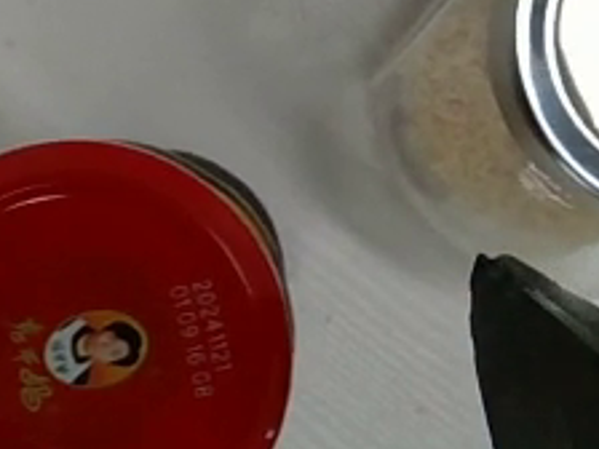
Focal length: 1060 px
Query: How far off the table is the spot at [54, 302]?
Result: Around 0.134m
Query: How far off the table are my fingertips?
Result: Around 0.142m
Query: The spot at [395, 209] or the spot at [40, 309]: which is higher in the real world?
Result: The spot at [40, 309]
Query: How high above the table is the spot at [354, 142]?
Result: Around 0.000m
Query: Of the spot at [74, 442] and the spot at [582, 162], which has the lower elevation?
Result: The spot at [582, 162]
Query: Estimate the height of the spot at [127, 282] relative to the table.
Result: Around 0.134m
